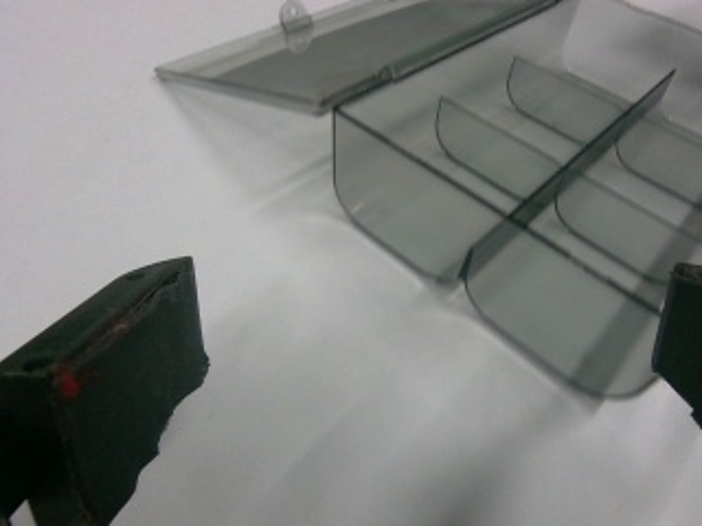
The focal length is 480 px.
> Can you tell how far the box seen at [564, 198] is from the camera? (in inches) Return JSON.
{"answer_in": 7.6}
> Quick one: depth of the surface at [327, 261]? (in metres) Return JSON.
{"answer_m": 0.169}
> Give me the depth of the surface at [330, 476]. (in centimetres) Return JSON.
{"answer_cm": 12.4}
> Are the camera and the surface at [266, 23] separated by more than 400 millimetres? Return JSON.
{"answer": false}
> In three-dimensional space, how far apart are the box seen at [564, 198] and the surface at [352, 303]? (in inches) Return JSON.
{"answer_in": 4.1}
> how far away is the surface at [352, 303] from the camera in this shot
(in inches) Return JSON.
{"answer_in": 6.2}
